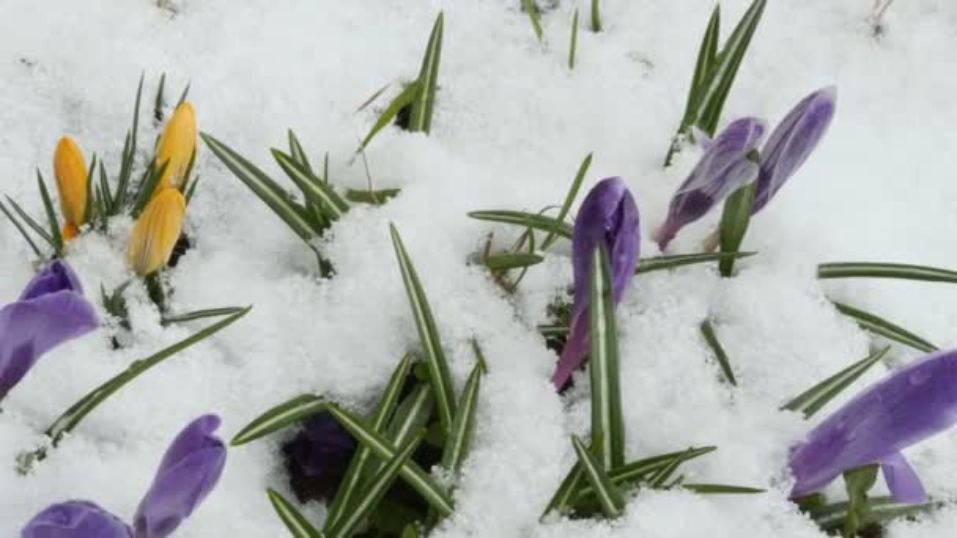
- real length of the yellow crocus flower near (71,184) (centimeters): 2.9
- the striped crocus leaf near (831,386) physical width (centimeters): 0.5
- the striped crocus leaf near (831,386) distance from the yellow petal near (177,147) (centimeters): 20.6
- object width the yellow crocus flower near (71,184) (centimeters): 0.9
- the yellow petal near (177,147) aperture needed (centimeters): 1.1
